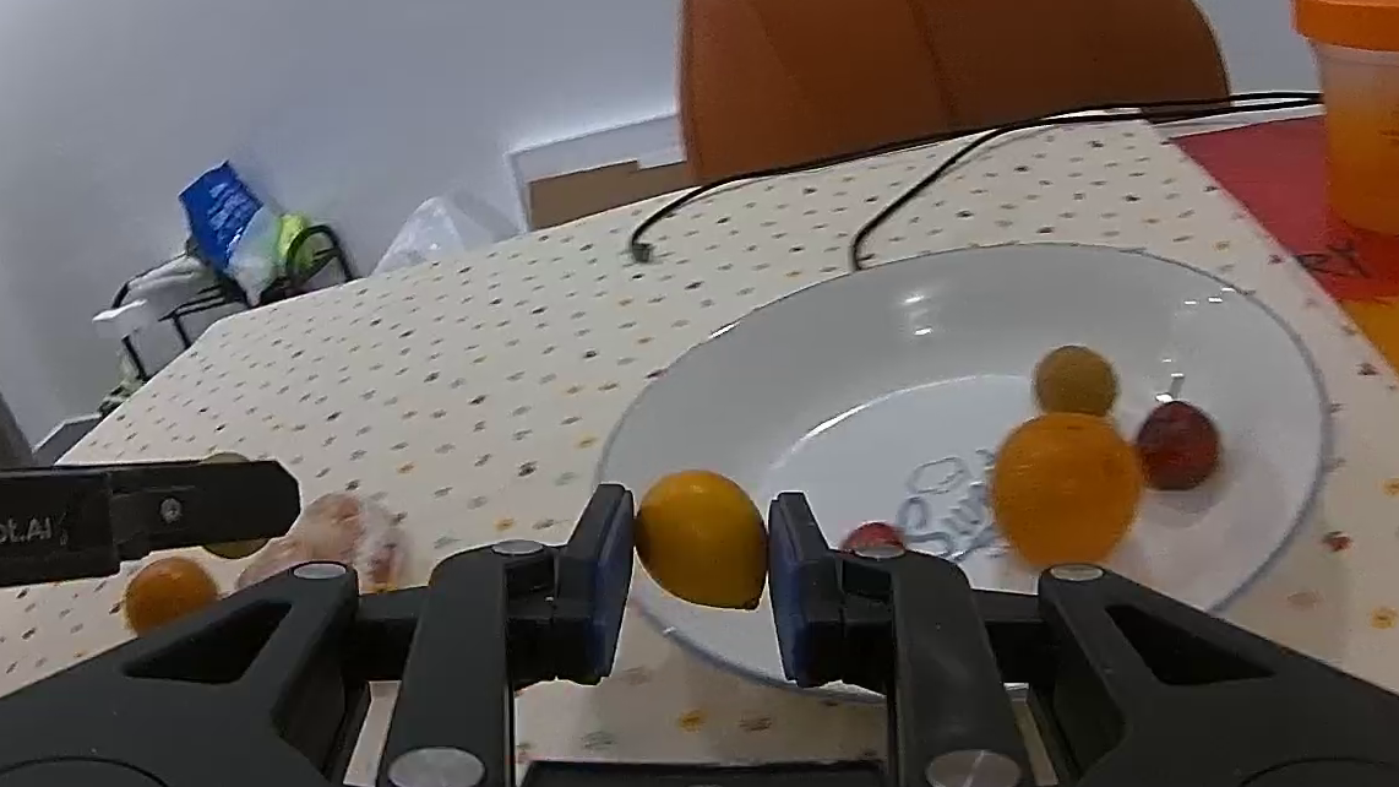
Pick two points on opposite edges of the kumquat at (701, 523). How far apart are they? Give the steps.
Physical size: about 2.0 cm
Edges: (701, 471), (701, 604)
Size in the image = 604 - 471 = 133 px
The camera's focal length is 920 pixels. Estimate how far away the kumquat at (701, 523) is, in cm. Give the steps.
Distance from the camera = focal length * physical size / size in the image = 920 * 2.0 / 133 = 13.8 cm
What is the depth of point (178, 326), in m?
2.04
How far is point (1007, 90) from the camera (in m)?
0.72
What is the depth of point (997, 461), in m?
0.23
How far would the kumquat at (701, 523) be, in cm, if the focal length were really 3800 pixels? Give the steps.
Distance from the camera = focal length * physical size / size in the image = 3800 * 2.0 / 133 = 57.1 cm
